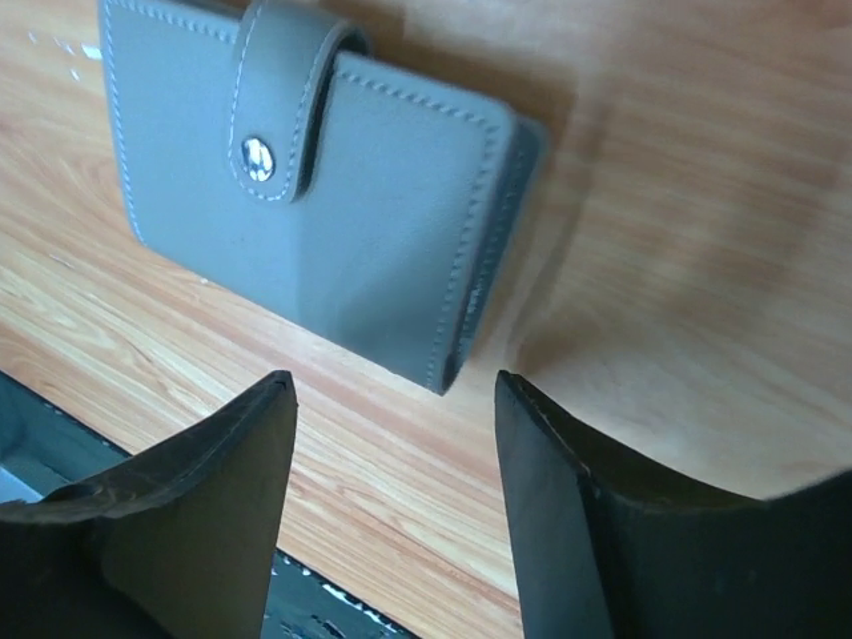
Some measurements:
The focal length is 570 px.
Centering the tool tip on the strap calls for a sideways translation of 1.4 centimeters left.
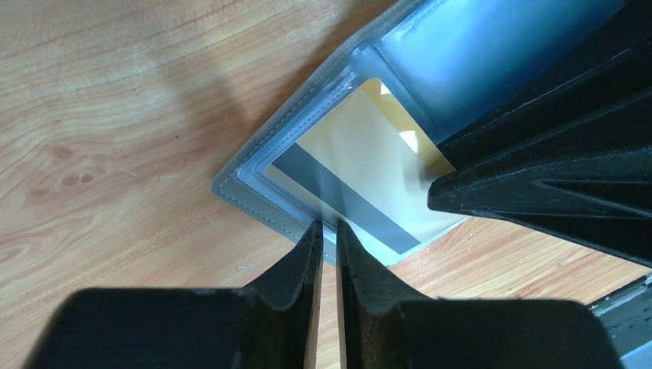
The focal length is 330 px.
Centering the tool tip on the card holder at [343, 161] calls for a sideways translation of 0.6 centimeters right.
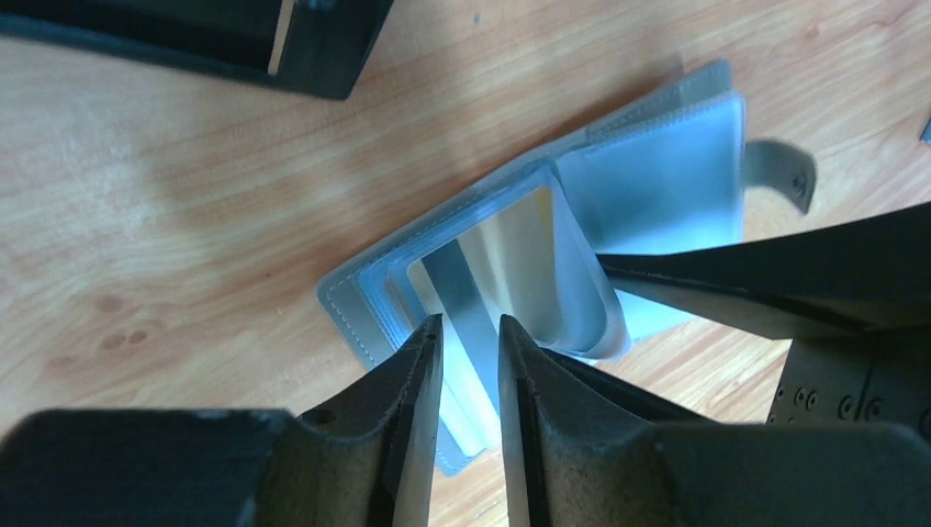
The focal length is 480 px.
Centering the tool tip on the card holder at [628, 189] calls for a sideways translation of 5.5 centimeters right.
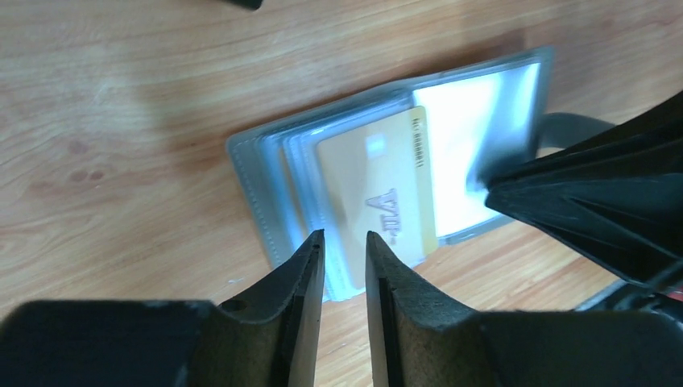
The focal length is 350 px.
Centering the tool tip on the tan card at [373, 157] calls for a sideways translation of 1.2 centimeters right.
